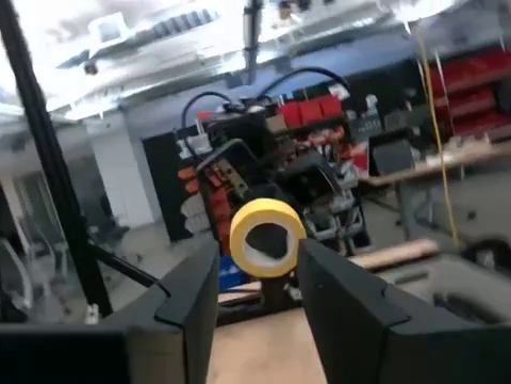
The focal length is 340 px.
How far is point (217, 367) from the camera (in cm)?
56.3
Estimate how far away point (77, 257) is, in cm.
68.8
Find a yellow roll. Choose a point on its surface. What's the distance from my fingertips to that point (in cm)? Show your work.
Where the fingertips would meet: at (256, 252), depth: about 10.9 cm
Yellow roll: at (263, 211), depth: about 27.4 cm
Ahead = object depth - fingertip depth = 27.4 - 10.9 = 16.5 cm
Right of the fingertips: about 2.1 cm
Down from the fingertips: about -0.4 cm
Total distance = sqrt(ahead^2 + right^2 + down^2) = sqrt(16.5^2 + 2.1^2 + (-0.4)^2) = 16.6 cm
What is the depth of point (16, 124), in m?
4.28
